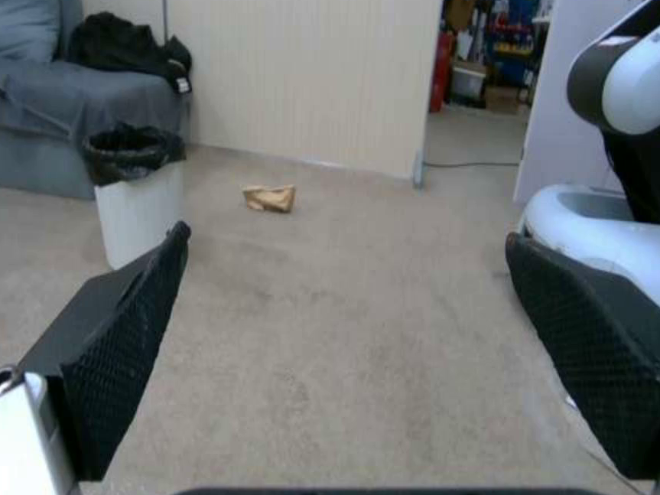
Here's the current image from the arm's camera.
Work out how far the point at (290, 289) is from the camera's viewpoint. Answer: 39.7 in
Is the point at (151, 122) nearer to the point the photo was taken from than the point at (309, 275)? Return a boolean. Answer: false
Is the point at (516, 210) farther from the camera than the point at (154, 398)? Return a boolean. Answer: true
Of the point at (598, 72) and the point at (251, 125), which has the smaller depth? Answer: the point at (598, 72)
What is the true 3D distance from the point at (290, 289) to the point at (251, 125)? Answer: 45.1 in
